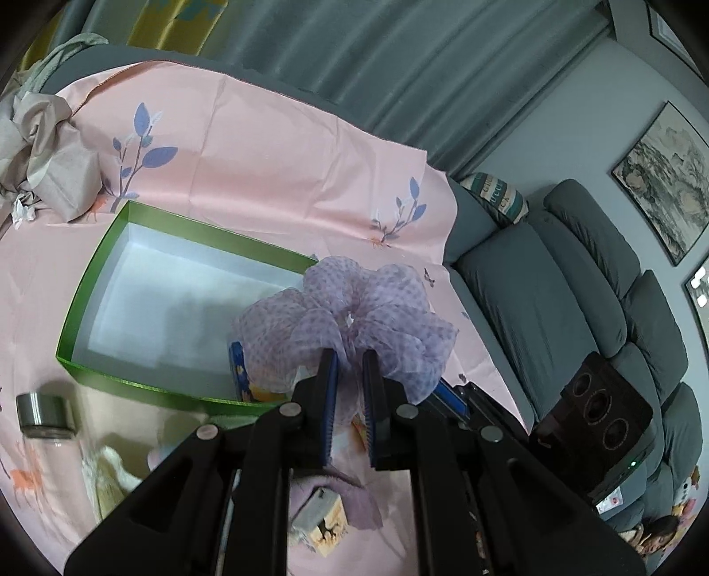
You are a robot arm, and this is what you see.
Measure how far the point at column 172, row 168 and the point at column 296, row 267 are from each other.
a: 13.3 cm
b: 27.0 cm
b

how far away is the point at column 302, row 143 from the camera in this shot
a: 95.6 cm
b: 43.5 cm
b

How far into the scene is the point at column 480, row 241, counting from the camera?
a: 22.4 cm
b: 47.0 cm
c: 98.9 cm
c

